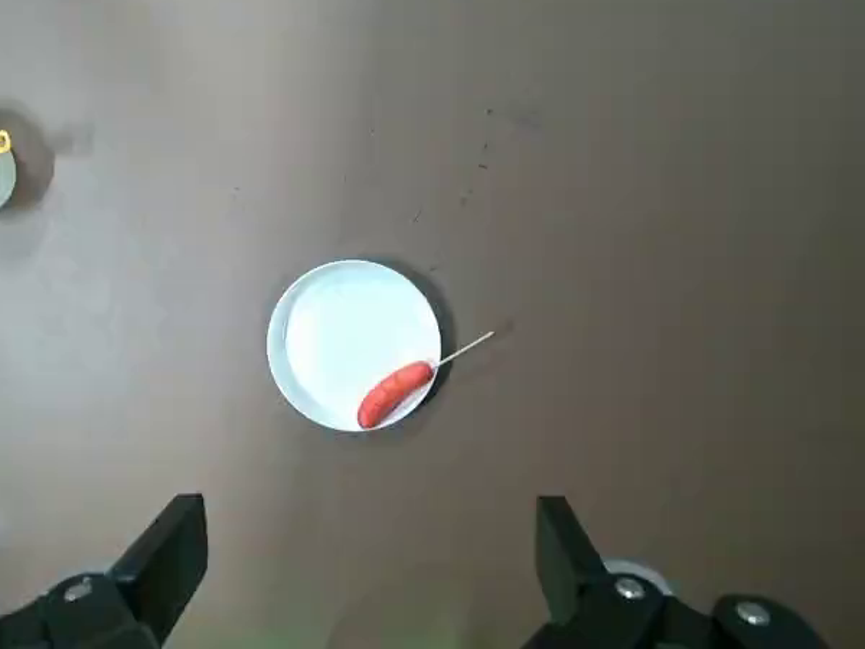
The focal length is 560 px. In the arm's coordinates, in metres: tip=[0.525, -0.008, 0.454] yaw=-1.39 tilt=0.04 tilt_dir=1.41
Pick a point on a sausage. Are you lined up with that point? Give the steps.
Sausage: pixel (405, 381)
Where the gripper would land: (413, 314)
Error right in the image ~ -0.008 m
Error up in the image ~ -0.068 m
Image right, in the arm's axes = (cos(yaw), sin(yaw)) = (cos(-1.39), sin(-1.39)) = (0.180, -0.984)
Image up, in the arm's axes = (-sin(yaw), cos(yaw)) = (0.984, 0.180)
Move = error right * image right + error up * image up = -0.008 * (0.180, -0.984) + (-0.068) * (0.984, 0.180) = (-0.068, -0.004) m
New position = tip + move = (0.525, -0.008) + (-0.068, -0.004) = (0.457, -0.012) m
Distance to move = sqrt((-0.068)**2 + (-0.004)**2) = 0.068 m
Lined up (within 0.02 m)? 0.068 >= 0.02, so no
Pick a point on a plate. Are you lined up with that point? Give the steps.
Plate: pixel (353, 320)
Where the gripper would land: (413, 314)
Error right in the image ~ -0.063 m
Error up in the image ~ -0.007 m
Image right, in the arm's axes = (cos(yaw), sin(yaw)) = (cos(-1.39), sin(-1.39)) = (0.180, -0.984)
Image up, in the arm's axes = (-sin(yaw), cos(yaw)) = (0.984, 0.180)
Move = error right * image right + error up * image up = -0.063 * (0.180, -0.984) + (-0.007) * (0.984, 0.180) = (-0.018, 0.061) m
New position = tip + move = (0.525, -0.008) + (-0.018, 0.061) = (0.507, 0.053) m
Distance to move = sqrt((-0.018)**2 + 0.061**2) = 0.064 m
Lined up (within 0.02 m)? 0.064 >= 0.02, so no
